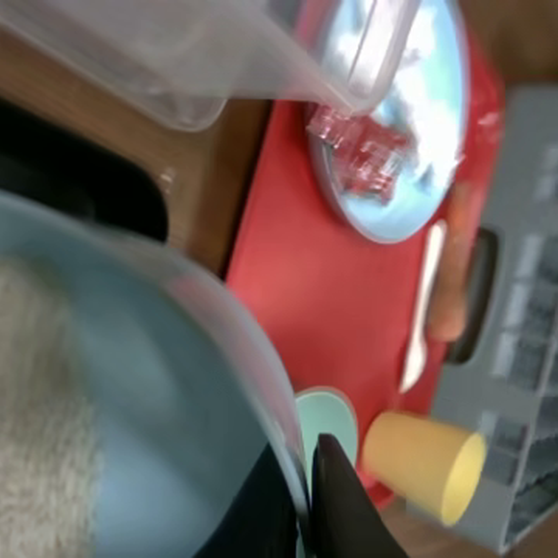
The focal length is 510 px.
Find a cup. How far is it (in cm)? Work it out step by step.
Position in the image: (422, 454)
Edges: (409, 500), (434, 420)
Size in pixels = sqrt((434 - 409)^2 + (500 - 420)^2) = 84 px
Physical size ≈ 6.5 cm
Distance from the camera = focal length * physical size / size in pixels = 510 * 6.5 / 84 = 39.5 cm
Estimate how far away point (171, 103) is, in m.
0.23
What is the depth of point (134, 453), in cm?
12.0
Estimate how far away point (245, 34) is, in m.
0.15
